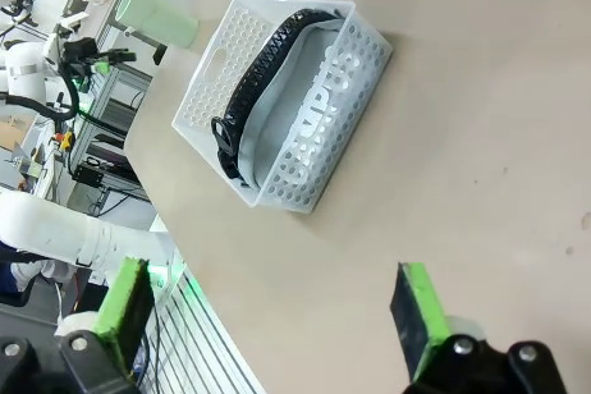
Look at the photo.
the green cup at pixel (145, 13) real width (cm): 7.8
